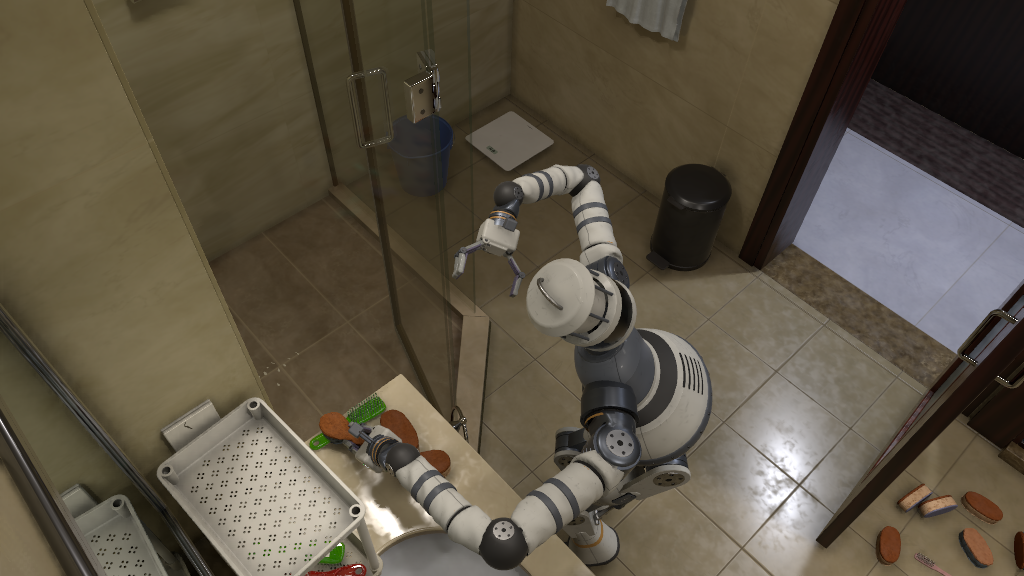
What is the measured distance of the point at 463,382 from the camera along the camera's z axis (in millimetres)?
2707

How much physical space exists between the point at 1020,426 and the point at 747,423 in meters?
0.868

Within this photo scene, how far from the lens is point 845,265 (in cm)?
314.0

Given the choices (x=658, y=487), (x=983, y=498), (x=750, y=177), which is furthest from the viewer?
(x=750, y=177)

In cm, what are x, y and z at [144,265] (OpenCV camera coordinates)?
(-50.5, -3.1, 105.5)

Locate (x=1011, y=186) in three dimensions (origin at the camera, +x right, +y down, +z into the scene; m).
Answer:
(2.249, -0.457, 3.455)

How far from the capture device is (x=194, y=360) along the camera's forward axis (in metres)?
1.241

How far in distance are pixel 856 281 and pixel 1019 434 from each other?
80.0 cm

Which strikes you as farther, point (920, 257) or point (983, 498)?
point (920, 257)

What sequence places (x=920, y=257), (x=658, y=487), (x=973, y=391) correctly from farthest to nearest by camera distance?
(x=920, y=257) → (x=658, y=487) → (x=973, y=391)

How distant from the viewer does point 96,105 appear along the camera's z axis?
34.30 inches

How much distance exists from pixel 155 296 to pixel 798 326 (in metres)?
2.451

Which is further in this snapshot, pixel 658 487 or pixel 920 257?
pixel 920 257

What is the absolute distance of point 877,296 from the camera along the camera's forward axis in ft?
9.986

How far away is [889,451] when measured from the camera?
217.9 cm

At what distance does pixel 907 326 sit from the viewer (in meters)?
2.955

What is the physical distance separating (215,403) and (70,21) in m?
0.730

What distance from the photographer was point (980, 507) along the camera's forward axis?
2468 mm

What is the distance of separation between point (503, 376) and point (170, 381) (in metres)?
1.635

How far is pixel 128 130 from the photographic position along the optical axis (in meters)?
0.917

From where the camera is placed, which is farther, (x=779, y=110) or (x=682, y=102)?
(x=682, y=102)

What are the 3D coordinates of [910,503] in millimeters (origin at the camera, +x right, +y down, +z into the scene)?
(1275, 690, 2456)

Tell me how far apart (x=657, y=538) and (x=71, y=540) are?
223.4cm
